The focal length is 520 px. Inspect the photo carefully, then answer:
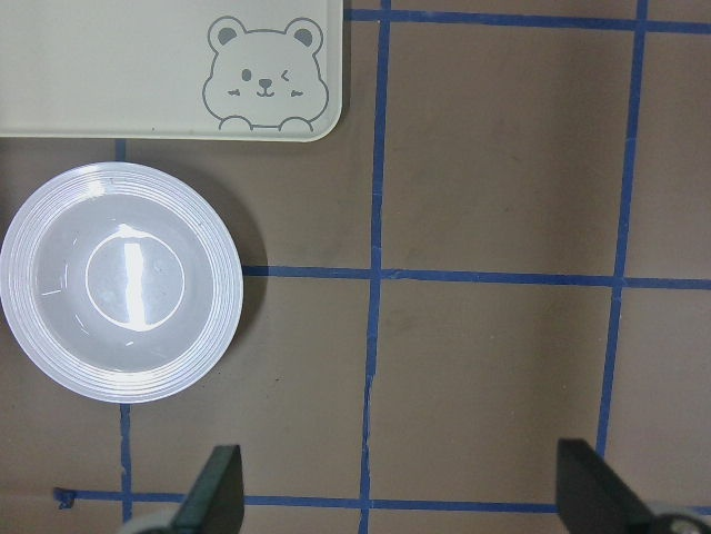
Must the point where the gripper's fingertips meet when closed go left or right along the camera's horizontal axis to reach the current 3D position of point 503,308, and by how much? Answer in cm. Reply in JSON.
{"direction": "right", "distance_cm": 13.2}

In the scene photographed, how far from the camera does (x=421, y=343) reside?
0.51m

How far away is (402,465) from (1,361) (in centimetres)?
41.3

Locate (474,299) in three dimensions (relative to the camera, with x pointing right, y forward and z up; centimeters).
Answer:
(11.6, 50.6, -3.0)

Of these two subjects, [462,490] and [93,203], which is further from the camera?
[462,490]

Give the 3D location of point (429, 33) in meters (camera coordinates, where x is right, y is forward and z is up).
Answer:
(0.067, 0.475, 0.216)

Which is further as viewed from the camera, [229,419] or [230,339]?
[229,419]

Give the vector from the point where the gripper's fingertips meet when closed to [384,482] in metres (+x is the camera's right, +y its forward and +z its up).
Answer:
(0.016, 0.367, -0.160)

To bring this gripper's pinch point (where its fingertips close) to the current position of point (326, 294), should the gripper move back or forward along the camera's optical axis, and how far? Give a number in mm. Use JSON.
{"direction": "forward", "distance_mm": 343}

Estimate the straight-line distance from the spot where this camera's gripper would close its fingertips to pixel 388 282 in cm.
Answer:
34.6

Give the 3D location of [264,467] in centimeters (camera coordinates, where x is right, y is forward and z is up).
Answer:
(-9.3, 52.4, -20.2)

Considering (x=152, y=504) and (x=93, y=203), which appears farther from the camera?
(x=152, y=504)

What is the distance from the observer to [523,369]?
0.52m

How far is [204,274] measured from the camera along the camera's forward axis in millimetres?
483

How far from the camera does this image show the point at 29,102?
476 millimetres

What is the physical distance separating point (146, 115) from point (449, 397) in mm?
399

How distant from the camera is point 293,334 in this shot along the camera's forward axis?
50.8 centimetres

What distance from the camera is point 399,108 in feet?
1.58

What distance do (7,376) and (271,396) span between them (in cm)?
26.3

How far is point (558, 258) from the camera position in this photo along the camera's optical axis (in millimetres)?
502

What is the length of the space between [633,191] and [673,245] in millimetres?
67

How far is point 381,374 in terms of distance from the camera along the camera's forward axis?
51.4cm

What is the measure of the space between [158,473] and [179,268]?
0.697ft

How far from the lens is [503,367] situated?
0.52 meters

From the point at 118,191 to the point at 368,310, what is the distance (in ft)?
0.83
